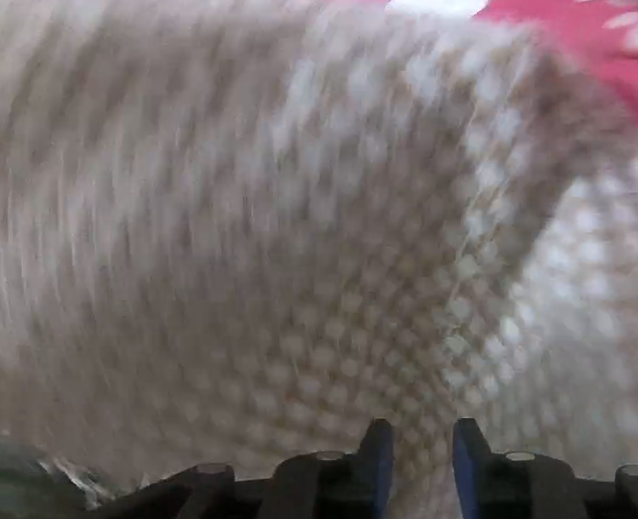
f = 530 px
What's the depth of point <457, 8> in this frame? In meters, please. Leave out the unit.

0.373

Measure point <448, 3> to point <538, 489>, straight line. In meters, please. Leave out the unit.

0.403

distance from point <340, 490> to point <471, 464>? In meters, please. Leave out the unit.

0.026

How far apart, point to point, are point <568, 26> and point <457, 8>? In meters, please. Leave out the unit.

0.133

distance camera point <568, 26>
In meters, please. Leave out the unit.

0.260

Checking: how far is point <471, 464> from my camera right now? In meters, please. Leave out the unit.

0.094

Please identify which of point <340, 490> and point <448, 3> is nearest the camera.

point <340, 490>

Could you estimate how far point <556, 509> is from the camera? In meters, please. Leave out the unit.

0.070

